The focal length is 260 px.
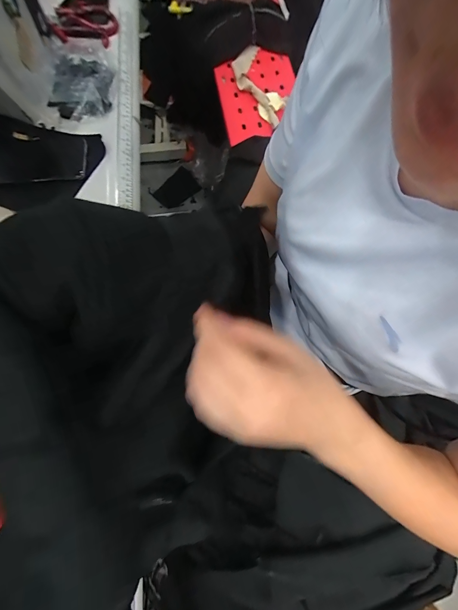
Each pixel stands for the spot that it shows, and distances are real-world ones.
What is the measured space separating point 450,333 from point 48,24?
763 millimetres

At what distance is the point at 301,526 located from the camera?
1.233ft

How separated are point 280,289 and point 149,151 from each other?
1157mm

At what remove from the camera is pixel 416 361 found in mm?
186

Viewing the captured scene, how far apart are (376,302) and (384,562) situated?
436 millimetres

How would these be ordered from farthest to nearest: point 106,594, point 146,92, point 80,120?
point 146,92
point 80,120
point 106,594

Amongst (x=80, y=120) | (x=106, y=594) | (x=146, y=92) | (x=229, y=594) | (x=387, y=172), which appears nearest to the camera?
(x=387, y=172)

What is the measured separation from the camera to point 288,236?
247mm

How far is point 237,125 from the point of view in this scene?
0.791 meters

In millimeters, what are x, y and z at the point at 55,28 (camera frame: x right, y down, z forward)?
(-319, -507, 473)

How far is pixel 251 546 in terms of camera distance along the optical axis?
357 mm

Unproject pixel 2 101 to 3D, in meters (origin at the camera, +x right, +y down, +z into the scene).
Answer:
(-0.335, -0.301, 0.381)

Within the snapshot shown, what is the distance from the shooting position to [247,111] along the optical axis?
2.612 ft

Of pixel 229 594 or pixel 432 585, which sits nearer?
pixel 229 594

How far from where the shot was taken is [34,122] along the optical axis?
423 millimetres

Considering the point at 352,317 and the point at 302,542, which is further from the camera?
the point at 302,542

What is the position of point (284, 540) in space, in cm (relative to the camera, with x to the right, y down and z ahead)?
(7.8, 33.1, 36.3)

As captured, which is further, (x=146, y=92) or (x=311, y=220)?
(x=146, y=92)

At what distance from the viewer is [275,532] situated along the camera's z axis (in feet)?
1.215

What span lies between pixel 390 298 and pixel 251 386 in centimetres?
12.0

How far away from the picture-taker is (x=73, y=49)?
17.29 inches

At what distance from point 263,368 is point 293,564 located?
36.4 cm

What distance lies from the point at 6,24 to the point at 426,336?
0.672m
